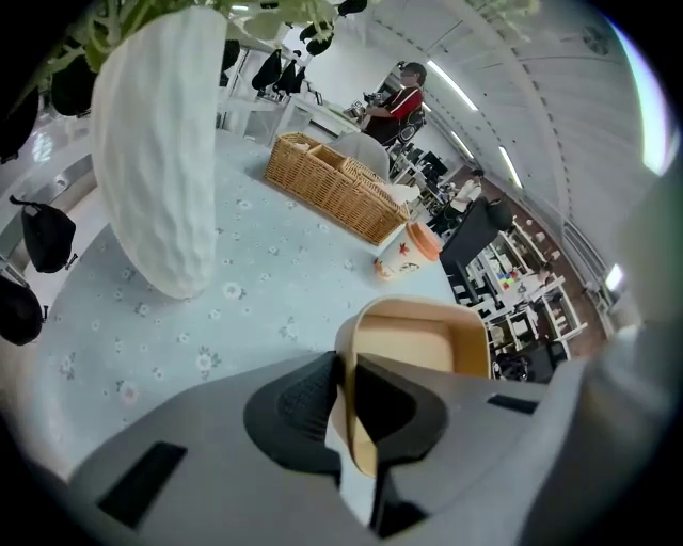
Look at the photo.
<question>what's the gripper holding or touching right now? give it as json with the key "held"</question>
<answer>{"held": "beige open container"}</answer>
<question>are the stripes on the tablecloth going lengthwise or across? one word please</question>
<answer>floral</answer>
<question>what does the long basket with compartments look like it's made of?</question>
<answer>it looks like it's made of woven wicker.</answer>
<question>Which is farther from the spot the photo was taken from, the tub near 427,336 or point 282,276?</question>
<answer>Point 282,276</answer>
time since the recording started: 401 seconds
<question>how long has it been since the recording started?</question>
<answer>it's been 401 seconds since the recording started.</answer>
